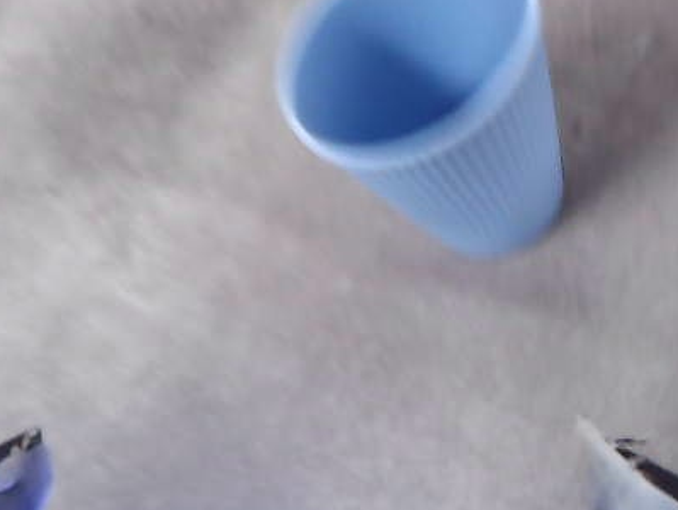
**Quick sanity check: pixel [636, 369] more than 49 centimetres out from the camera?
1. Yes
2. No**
2

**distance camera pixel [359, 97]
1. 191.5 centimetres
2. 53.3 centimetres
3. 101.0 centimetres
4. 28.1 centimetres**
4

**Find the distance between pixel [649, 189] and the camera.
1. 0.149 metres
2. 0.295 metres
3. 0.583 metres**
2

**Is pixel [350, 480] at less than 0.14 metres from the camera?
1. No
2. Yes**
1

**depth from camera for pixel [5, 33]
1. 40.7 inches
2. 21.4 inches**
2

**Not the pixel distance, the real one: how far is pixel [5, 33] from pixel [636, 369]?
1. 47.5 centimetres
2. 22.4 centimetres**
1

